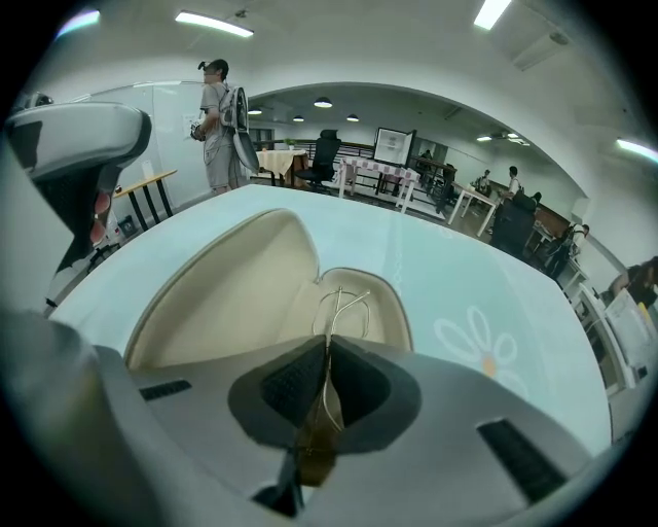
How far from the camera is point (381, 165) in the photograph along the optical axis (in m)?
1.643

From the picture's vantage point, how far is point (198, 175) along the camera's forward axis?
7.763 ft

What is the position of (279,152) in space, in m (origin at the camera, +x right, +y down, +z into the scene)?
(-0.781, -1.737, 2.119)

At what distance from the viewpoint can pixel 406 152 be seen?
56.05 inches

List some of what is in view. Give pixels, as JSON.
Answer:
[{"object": "case", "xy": [248, 299]}]

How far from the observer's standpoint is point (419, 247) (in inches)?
10.53

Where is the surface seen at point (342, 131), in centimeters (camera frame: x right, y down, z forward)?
(48.0, -426.2, 418.0)

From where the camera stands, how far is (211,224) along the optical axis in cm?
26.8

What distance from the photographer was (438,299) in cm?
18.1

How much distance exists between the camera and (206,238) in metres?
0.235

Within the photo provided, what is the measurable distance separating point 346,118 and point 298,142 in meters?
2.545

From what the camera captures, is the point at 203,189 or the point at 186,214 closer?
the point at 186,214

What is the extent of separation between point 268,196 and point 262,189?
71mm

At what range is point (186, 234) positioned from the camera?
23.9 centimetres

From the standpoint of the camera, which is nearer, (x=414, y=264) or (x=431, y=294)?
(x=431, y=294)

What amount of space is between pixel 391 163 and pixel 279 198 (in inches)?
84.88

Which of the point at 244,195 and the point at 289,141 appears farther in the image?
the point at 289,141

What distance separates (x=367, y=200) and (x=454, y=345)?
2.903 m
